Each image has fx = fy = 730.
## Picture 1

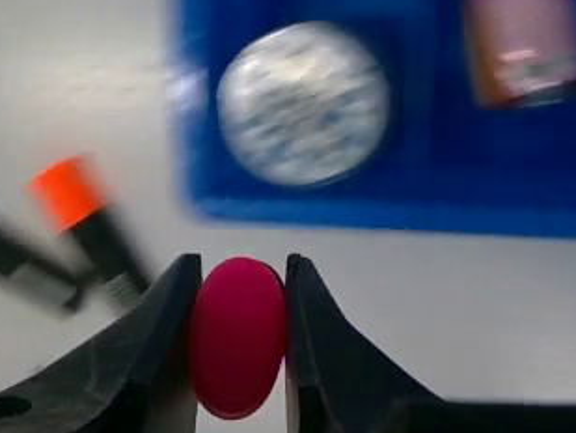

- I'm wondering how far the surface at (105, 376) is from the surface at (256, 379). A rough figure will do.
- 2 centimetres.
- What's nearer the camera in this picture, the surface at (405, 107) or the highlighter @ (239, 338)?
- The highlighter @ (239, 338).
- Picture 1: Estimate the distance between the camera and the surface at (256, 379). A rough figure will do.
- 9 centimetres.
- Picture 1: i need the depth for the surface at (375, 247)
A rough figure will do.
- 37 centimetres.
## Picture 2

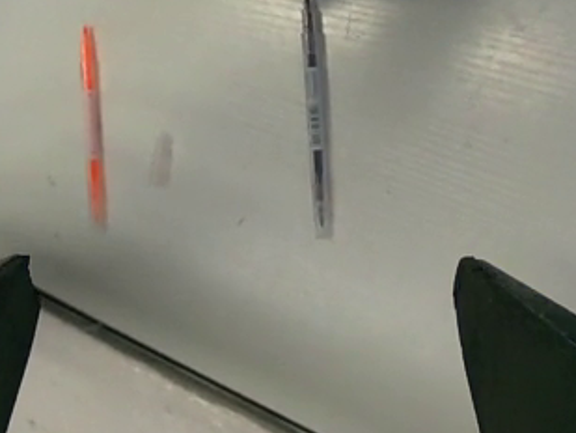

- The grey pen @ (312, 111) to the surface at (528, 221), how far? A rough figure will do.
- 14 centimetres.
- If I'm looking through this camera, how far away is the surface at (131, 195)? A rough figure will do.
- 50 centimetres.
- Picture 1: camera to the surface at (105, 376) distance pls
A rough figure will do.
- 9 centimetres.
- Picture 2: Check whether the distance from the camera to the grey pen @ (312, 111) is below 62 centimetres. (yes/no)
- Yes.
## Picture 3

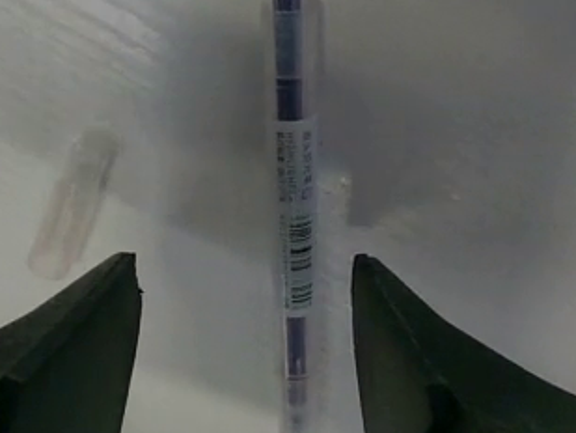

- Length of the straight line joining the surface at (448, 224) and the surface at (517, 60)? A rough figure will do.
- 4 centimetres.
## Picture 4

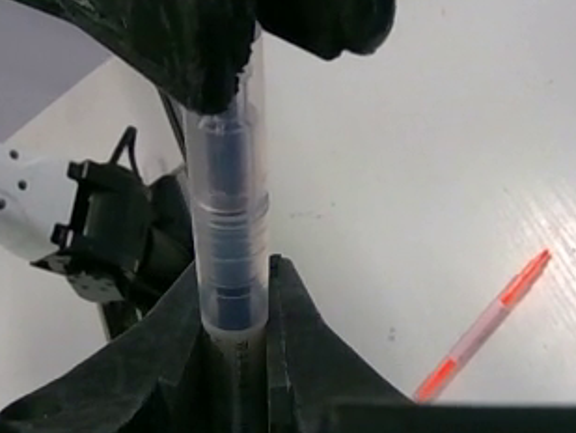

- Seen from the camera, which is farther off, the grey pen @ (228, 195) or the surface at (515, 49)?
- The surface at (515, 49).
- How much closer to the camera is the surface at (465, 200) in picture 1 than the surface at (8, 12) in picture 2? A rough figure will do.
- 26 centimetres.
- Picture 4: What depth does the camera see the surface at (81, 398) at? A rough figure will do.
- 8 centimetres.
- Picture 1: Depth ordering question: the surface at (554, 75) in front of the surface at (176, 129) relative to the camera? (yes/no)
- Yes.
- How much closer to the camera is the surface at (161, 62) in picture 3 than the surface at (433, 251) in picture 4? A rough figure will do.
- 38 centimetres.
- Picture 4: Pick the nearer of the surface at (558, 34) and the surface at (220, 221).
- The surface at (220, 221).
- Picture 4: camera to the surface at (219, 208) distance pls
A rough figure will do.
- 9 centimetres.
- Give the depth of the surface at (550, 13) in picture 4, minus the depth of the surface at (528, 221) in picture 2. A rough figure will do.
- 16 centimetres.
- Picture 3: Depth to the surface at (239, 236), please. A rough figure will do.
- 16 centimetres.
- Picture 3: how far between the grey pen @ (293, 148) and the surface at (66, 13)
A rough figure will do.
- 5 centimetres.
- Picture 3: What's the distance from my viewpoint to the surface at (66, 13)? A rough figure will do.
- 14 centimetres.
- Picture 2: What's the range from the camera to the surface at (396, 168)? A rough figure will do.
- 41 centimetres.
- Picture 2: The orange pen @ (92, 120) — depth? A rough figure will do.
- 51 centimetres.
